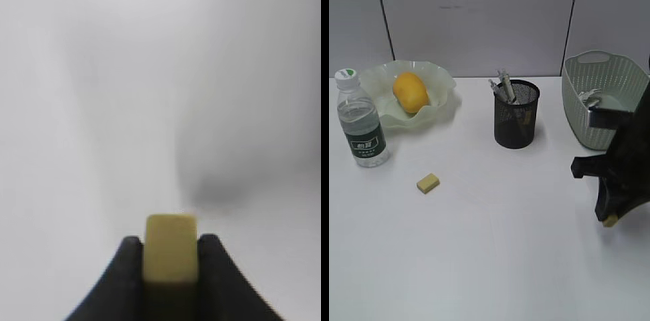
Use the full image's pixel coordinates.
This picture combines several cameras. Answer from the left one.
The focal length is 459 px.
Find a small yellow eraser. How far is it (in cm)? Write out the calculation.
Pixel: (172, 236)
Edge pixels: (145, 291), (195, 291)
Size in the image = 195 − 145 = 50 px
True size ≈ 1.1 cm
Distance from the camera = focal length × true size / size in the image = 459 × 1.1 / 50 = 10.1 cm
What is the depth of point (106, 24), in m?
0.120
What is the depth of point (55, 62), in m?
0.128
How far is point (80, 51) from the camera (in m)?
0.125
